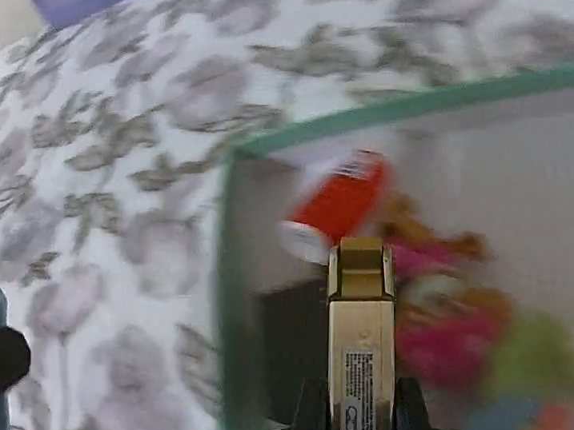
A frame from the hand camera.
| the red can aperture needed | 1.0 in |
| the tray located at (x=503, y=159) to the red can located at (x=334, y=209) dist | 3.5 in |
